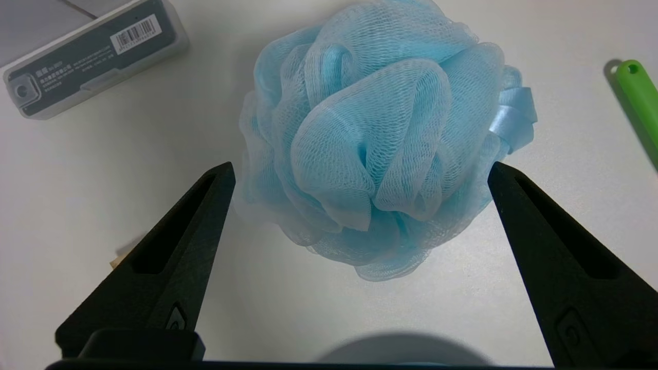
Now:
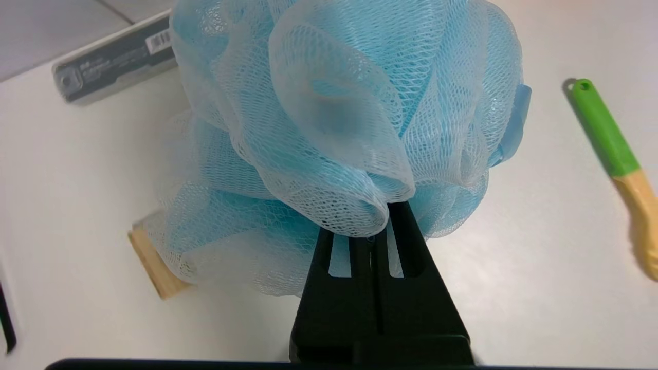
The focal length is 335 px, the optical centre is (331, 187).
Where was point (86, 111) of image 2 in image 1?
[50, 124]
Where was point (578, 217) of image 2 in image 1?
[620, 218]
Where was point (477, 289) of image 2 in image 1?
[508, 303]
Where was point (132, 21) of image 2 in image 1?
[94, 16]
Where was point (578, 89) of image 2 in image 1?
[624, 72]
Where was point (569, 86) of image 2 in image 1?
[613, 69]
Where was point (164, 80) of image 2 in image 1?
[138, 84]
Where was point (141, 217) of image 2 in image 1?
[126, 242]
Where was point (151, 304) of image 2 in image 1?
hidden
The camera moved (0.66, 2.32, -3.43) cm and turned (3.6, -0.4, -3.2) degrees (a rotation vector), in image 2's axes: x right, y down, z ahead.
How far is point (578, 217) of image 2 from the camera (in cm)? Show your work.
Match in image 1: (620, 218)
Lens distortion: small
Without the rotation = (620, 218) rotated by (-3.6, 0.4, 3.2) degrees = (624, 256)
Shift in x = 624 − 578 = 46 px
Pixels from centre = 624 − 331 = 293 px
Depth = (focal length × move right − pixels from centre × move ahead) / shift = (335 × 0.66 − 293 × (-3.43)) / 46 = (221.1 − (-1004.99)) / 46 = 1226.09 / 46 = 26.7 cm
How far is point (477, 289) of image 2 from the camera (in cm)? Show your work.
Match in image 1: (508, 303)
Lens distortion: small
Without the rotation = (508, 303) rotated by (-3.6, 0.4, 3.2) degrees = (508, 338)
Shift in y = 338 − 289 = 49 px
Pixels from centre = 338 − 187 = 151 px
Depth = (focal length × move down − pixels from centre × move ahead) / shift = (335 × 2.32 − 151 × (-3.43)) / 49 = (777.2 − (-517.93)) / 49 = 1295.13 / 49 = 26.4 cm
